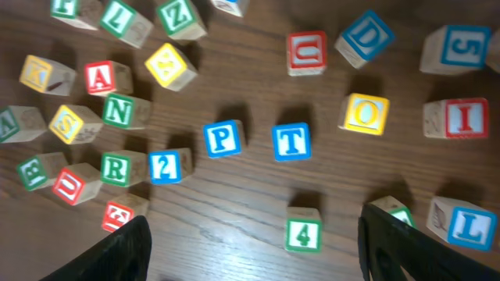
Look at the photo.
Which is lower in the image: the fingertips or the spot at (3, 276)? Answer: The spot at (3, 276) is lower in the image.
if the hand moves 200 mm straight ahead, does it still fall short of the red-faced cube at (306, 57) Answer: no
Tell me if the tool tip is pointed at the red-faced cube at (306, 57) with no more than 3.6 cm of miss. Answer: no
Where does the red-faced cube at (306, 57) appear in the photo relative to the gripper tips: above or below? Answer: In the photo, the red-faced cube at (306, 57) is above the gripper tips.
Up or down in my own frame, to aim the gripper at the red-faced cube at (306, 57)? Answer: In the gripper frame, the vertical direction toward the red-faced cube at (306, 57) is up.
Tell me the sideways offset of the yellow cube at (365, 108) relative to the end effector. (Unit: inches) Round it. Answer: The left/right displacement of the yellow cube at (365, 108) relative to the tool tip is 4 in right.
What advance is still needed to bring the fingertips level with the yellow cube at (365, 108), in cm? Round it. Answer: In the pointing direction, the distance still to close between the jaws and the yellow cube at (365, 108) is 12 cm.
